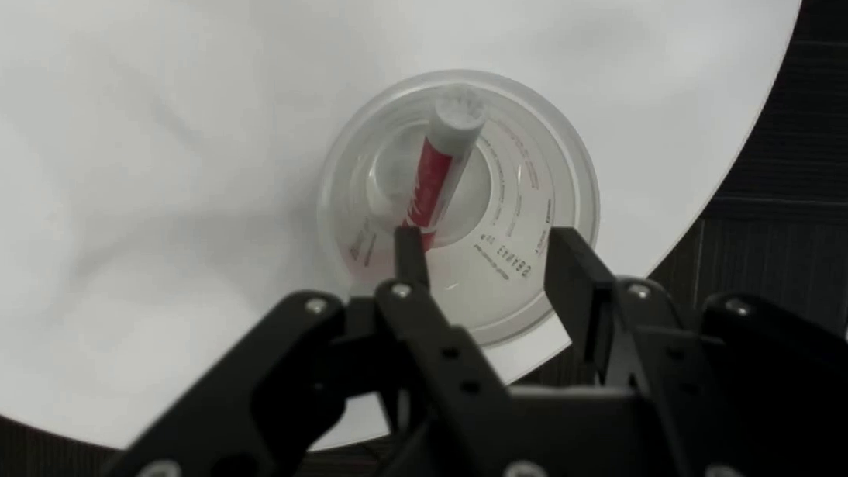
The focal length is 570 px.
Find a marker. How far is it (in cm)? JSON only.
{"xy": [456, 121], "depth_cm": 18.2}
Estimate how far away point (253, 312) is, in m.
0.30
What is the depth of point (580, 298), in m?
0.14
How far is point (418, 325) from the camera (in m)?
0.11
